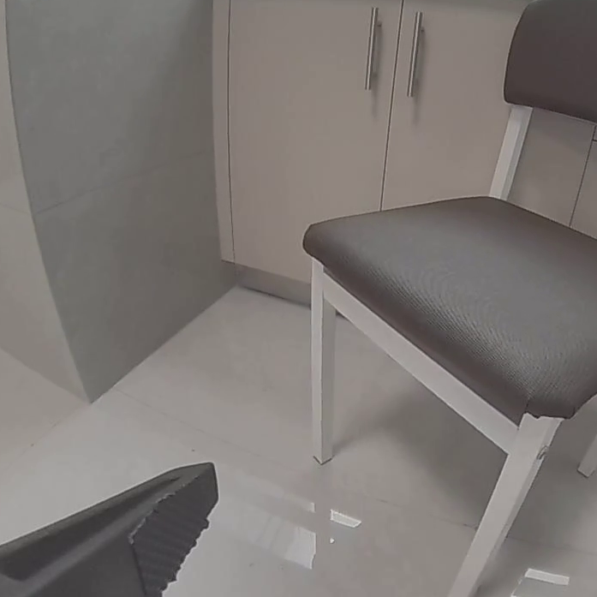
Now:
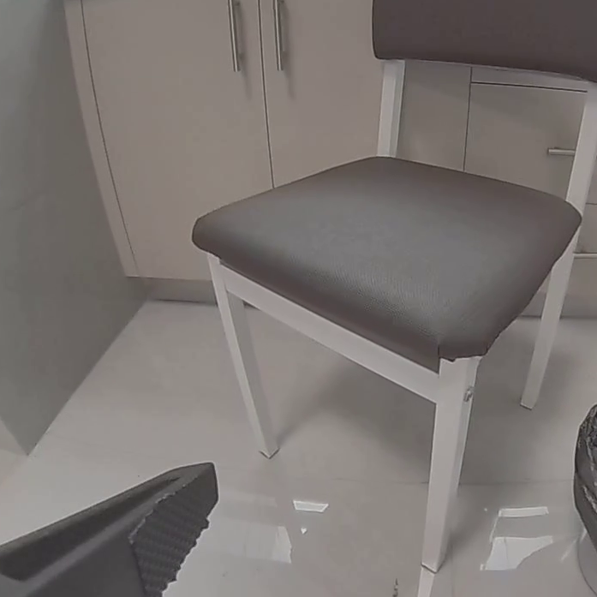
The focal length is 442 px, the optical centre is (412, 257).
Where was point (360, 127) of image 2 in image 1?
[476, 165]
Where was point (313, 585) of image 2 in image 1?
out of view
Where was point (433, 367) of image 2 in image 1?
[515, 420]
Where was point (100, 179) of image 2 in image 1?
[217, 165]
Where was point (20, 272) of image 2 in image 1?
[126, 235]
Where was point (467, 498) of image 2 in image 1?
[506, 552]
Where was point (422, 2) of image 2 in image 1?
[559, 54]
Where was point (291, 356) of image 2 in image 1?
[362, 371]
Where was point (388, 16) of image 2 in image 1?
[523, 63]
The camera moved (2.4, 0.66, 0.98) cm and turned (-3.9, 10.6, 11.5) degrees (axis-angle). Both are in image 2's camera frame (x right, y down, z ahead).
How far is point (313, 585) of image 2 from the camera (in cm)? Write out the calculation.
Same point in image 1: out of view, so can't triangulate
Depth ≈ 51.9 cm
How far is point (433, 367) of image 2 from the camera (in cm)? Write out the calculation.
Same point in image 1: (515, 420)
Lens distortion: too large to triangulate
Depth ≈ 36.3 cm
